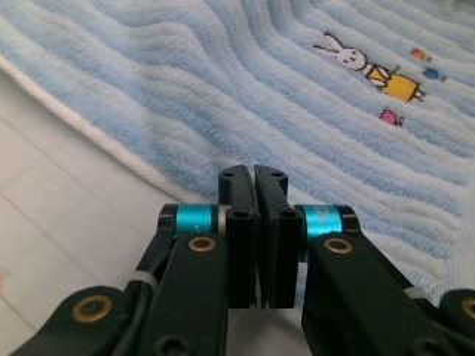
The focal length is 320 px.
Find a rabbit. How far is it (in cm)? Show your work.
Pixel: (392, 83)
Endpoints: (319, 45), (423, 95)
Apparent size = sqrt((423 - 319)^2 + (95 - 45)^2) = 115 px
Actual size ≈ 5.9 cm
Distance from the camera = focal length * actual size / apparent size = 320 * 5.9 / 115 = 16.4 cm
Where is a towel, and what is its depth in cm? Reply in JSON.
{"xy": [362, 94], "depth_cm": 15.7}
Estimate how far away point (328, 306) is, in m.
0.063
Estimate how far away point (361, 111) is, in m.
0.151
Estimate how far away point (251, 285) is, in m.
0.079
